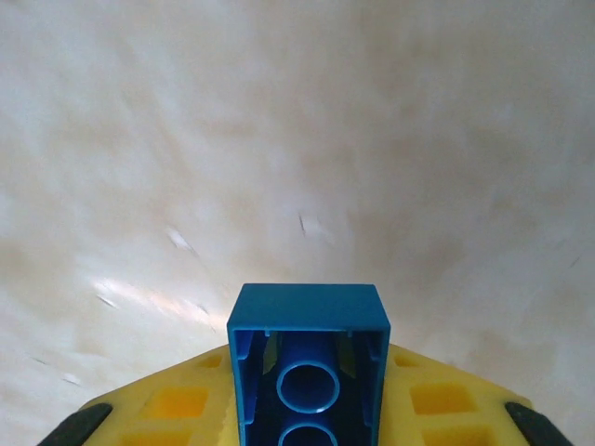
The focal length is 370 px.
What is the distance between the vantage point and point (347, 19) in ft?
0.41

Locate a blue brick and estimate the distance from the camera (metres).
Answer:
(308, 348), 0.074 metres

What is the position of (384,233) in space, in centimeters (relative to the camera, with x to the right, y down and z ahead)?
(3.2, 0.2, 13.4)

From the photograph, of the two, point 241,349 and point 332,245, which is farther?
point 332,245

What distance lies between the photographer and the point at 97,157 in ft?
0.46

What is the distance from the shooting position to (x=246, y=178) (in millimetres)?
136

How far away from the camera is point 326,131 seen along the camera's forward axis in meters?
0.13

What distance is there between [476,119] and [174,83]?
0.354 feet

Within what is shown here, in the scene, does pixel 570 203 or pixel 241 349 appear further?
pixel 570 203

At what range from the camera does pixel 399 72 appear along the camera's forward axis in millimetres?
125

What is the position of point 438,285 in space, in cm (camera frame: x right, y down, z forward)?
(5.2, 2.2, 13.5)

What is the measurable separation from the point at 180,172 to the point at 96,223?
0.135 ft

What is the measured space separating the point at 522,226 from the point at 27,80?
0.19m

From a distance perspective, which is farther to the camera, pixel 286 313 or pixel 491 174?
pixel 491 174

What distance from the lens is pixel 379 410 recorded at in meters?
0.06

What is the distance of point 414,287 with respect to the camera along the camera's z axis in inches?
5.36

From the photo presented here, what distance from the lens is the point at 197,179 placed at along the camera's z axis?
5.42 inches
